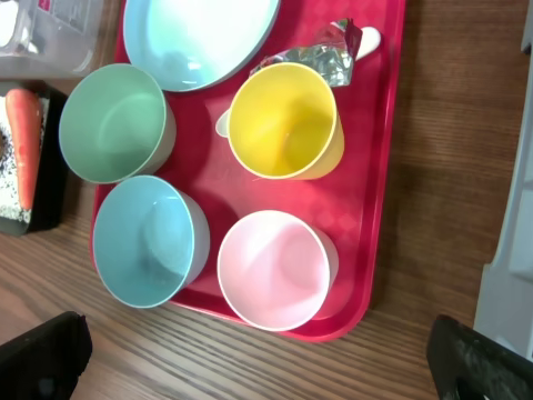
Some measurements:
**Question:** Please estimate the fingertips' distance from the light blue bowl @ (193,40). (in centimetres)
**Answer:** 34.6 cm

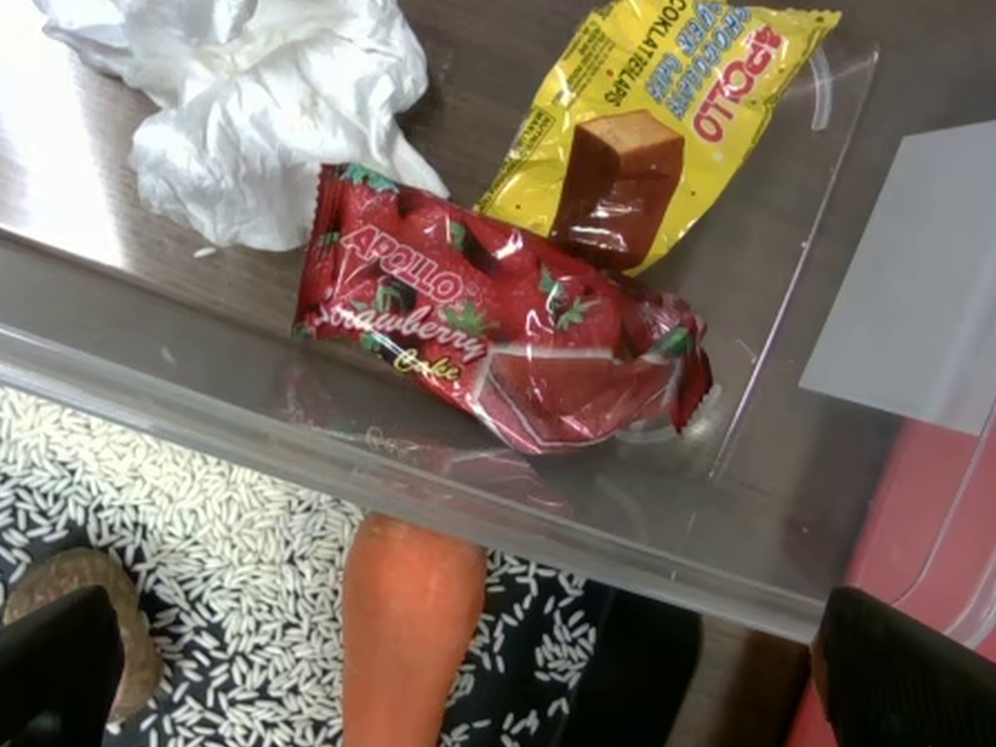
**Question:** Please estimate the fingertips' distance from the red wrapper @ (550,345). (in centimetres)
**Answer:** 10.1 cm

